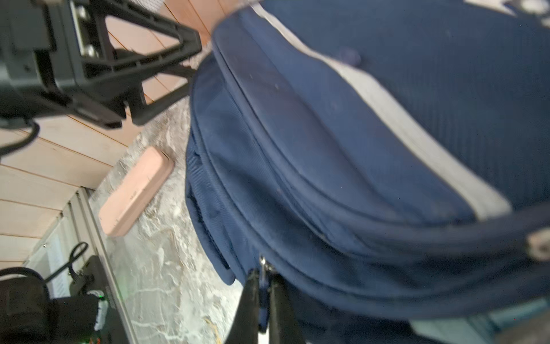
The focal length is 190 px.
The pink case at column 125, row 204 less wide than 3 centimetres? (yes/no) No
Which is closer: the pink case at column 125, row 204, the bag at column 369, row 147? The bag
